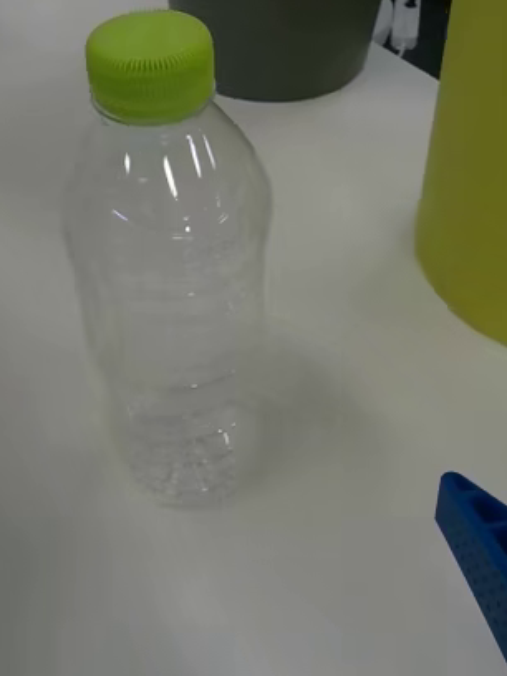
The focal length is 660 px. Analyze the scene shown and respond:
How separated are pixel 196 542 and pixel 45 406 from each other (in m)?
0.103

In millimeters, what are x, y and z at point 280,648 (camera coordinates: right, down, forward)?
(10, 122, 261)

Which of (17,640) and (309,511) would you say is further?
(309,511)

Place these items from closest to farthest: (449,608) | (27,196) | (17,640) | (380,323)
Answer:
(17,640), (449,608), (380,323), (27,196)

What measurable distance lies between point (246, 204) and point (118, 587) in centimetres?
17.8

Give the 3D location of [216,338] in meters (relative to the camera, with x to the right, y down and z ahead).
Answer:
(-0.012, 0.000, 0.205)

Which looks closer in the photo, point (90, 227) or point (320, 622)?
point (90, 227)

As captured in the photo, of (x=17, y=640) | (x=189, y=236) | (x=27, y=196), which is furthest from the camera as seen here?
(x=27, y=196)

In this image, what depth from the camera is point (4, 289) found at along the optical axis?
370 millimetres

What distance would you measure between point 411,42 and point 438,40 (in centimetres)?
10.8

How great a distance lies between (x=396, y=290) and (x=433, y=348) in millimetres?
43

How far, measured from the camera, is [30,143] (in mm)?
459

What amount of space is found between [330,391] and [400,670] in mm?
129

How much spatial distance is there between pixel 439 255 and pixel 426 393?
7.9cm

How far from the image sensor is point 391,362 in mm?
351

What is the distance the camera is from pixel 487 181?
11.82 inches

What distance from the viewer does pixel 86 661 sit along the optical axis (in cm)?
25.2

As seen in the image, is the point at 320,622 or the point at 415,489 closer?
the point at 320,622

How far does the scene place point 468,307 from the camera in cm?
36.2

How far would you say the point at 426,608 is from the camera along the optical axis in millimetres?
274

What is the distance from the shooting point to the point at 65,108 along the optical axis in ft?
1.599

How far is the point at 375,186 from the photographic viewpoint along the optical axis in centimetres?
43.6

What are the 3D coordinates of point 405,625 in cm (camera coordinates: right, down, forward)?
(6.0, 11.5, 27.0)
